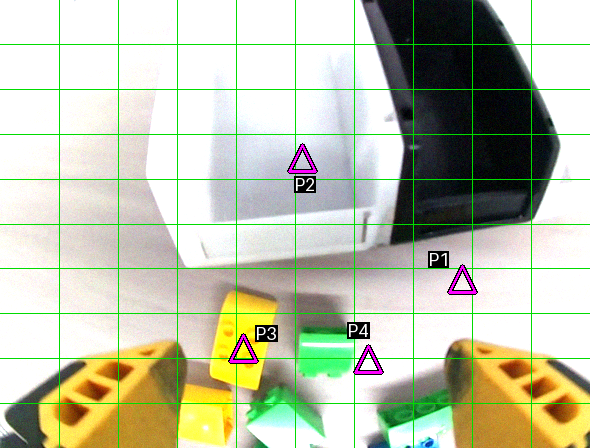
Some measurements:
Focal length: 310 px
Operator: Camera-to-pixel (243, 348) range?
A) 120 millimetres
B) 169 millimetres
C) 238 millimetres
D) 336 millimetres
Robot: B
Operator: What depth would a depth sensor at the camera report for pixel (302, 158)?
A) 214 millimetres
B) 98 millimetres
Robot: A
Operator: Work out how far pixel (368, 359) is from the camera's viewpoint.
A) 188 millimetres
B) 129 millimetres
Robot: A
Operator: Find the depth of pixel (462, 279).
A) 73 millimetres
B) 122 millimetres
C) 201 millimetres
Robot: C
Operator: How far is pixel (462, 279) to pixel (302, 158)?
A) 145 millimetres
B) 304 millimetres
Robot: A
